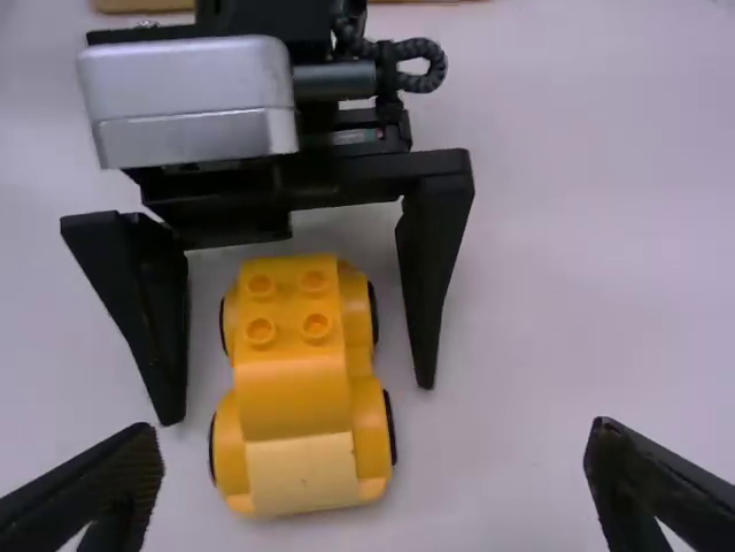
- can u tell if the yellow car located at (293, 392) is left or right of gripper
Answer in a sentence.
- To grasp the yellow car located at (293, 392), the jaws have to slide left.
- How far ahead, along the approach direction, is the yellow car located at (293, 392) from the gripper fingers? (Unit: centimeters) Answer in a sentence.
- Along the gripper's pointing direction, the yellow car located at (293, 392) lies ahead of the fingertips by 3.3 centimeters.
